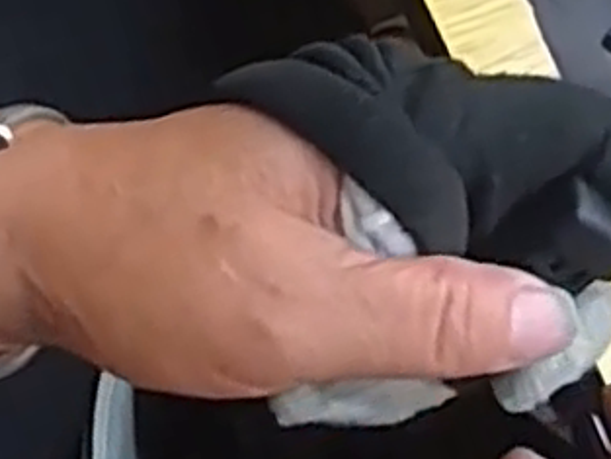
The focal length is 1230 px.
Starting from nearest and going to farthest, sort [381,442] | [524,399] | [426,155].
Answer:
[426,155] → [524,399] → [381,442]

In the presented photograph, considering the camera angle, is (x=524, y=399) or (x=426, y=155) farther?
(x=524, y=399)

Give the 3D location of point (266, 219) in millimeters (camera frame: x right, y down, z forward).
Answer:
(-7, -2, 222)

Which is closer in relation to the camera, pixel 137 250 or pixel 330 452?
pixel 137 250

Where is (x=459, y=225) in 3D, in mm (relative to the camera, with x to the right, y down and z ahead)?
(29, -1, 229)

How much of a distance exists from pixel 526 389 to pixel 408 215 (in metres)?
0.048

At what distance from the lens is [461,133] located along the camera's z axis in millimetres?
231

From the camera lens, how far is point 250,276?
0.722 feet

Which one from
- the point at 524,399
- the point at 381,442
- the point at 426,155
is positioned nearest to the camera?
the point at 426,155

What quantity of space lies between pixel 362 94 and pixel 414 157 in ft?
0.048

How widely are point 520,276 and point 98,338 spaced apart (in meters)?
0.080

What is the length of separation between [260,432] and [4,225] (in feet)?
1.147

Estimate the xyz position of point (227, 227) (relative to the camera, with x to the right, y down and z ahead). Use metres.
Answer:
(-0.014, 0.000, 0.222)

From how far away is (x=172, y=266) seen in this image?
0.222 metres

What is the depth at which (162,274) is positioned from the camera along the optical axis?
22.3 centimetres

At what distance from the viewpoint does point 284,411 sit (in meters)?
0.264

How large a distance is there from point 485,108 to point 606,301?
0.050 metres

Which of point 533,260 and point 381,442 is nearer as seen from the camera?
point 533,260

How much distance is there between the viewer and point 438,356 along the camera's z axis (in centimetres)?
22.4

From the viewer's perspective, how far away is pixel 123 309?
0.228m

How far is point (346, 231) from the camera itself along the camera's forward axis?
0.750 ft

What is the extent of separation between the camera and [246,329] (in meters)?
0.221
